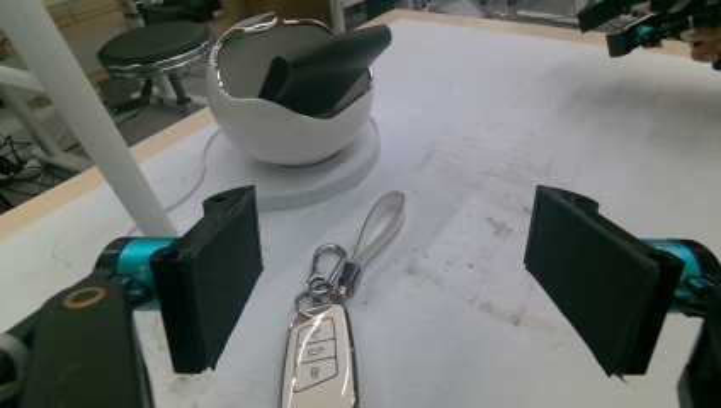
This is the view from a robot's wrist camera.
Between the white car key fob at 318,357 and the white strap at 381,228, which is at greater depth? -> white strap
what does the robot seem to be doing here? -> probably reaching to pick up the car key
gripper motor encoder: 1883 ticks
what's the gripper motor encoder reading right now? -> the gripper motor encoder reads 1883 ticks.
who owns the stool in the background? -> can't tell from the photo
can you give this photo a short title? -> robot gripper over a car key
